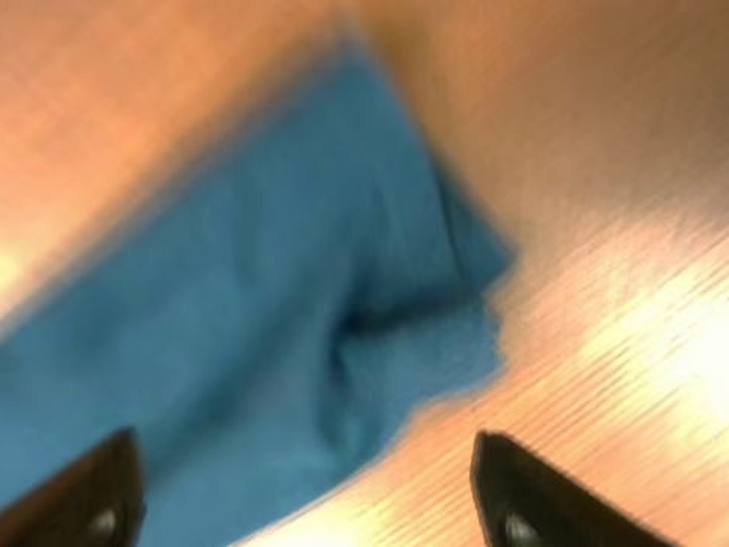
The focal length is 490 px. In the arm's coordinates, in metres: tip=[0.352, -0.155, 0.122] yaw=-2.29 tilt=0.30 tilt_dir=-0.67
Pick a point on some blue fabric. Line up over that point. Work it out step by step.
Blue fabric: pixel (274, 318)
Spot straight below the gripper: (324, 315)
Offset right in the picture ≈ -0.022 m
Offset up in the picture ≈ -0.002 m
Picture right, in the arm's axes = (cos(yaw), sin(yaw)) = (cos(-2.29), sin(-2.29)) = (-0.659, -0.752)
Picture up, in the arm's axes = (-sin(yaw), cos(yaw)) = (0.752, -0.659)
Move = offset right × picture right + offset up × picture up = -0.022 × (-0.659, -0.752) + (-0.002) × (0.752, -0.659) = (0.013, 0.018) m
New position = tip + move = (0.352, -0.155) + (0.013, 0.018) = (0.365, -0.137) m
Length of the move = √(0.013² + 0.018²) = 0.022 m
Lined up before the move (within 0.02 m)? 0.022 ≥ 0.02, so no
